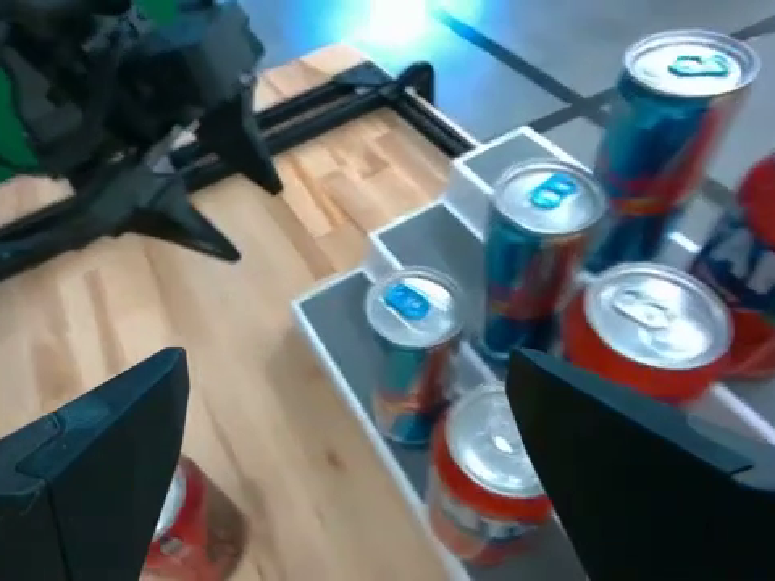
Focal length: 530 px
Query: If this image were projected onto a see-through screen, is the blue-tabbed can located at (690, 66) on the right or left for viewers behind the screen?
Result: left
Query: Panning a tight window horizontally from the blue-and-silver can located at (549, 204) toward the blue-tabbed can located at (690, 66): is that a pan to the right or left?
Result: right
Query: Suppose someone mistakenly exchanged the positions of the blue-and-silver can located at (549, 204) and the red Fanta can located at (764, 255). Would the blue-and-silver can located at (549, 204) end up on the right or left of the red Fanta can located at (764, 255) from this camera's view?
Result: right
Query: In a per-half count of items, which half's total, left or right, does the red Fanta can located at (764, 255) not add to?
Result: left
